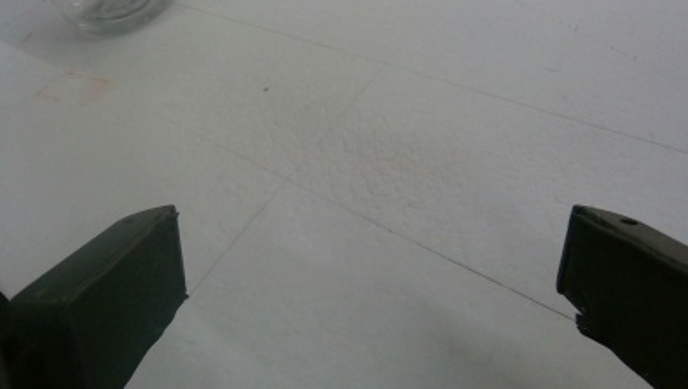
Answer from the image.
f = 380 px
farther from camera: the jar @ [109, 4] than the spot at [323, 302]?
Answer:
Yes
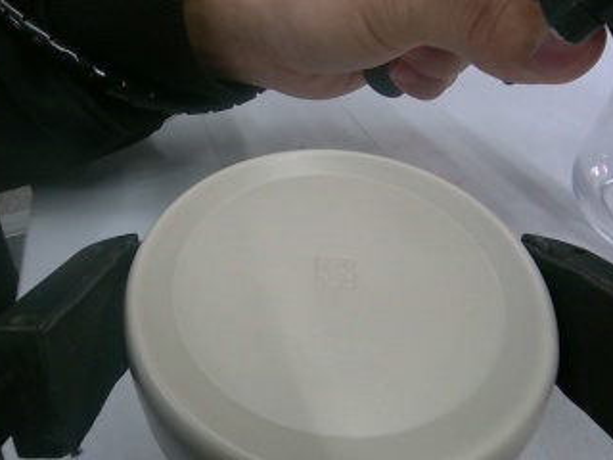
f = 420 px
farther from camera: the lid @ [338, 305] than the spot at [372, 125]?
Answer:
No
